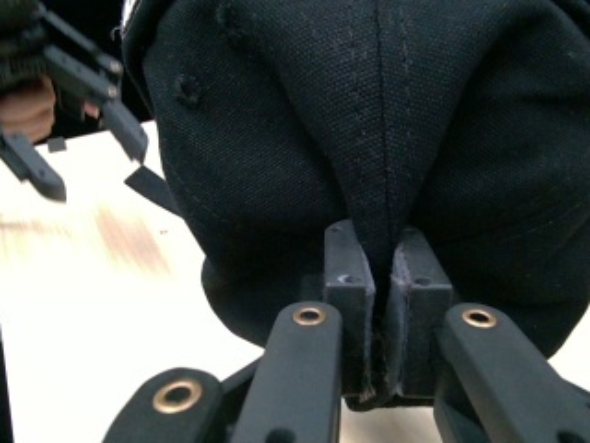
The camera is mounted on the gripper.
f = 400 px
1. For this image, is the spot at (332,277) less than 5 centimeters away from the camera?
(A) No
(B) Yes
A
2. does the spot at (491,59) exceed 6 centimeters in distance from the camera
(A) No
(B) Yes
B
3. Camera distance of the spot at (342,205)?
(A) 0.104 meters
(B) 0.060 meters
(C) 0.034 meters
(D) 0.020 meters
A
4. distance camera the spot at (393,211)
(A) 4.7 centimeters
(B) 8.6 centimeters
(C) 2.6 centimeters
B
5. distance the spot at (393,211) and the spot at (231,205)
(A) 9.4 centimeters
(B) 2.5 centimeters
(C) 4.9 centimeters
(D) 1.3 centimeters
C
